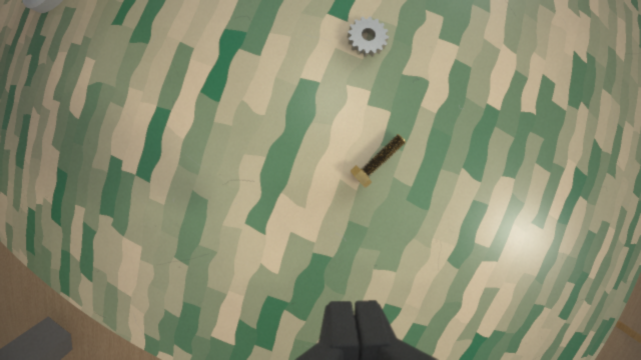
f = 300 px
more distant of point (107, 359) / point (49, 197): point (107, 359)
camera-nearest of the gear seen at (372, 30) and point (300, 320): the gear seen at (372, 30)
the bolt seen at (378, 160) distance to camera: 18 centimetres
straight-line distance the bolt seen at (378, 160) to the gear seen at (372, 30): 8 centimetres
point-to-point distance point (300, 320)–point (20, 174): 30 centimetres
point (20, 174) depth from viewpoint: 19 centimetres
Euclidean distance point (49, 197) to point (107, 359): 160 centimetres
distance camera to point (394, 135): 18 centimetres
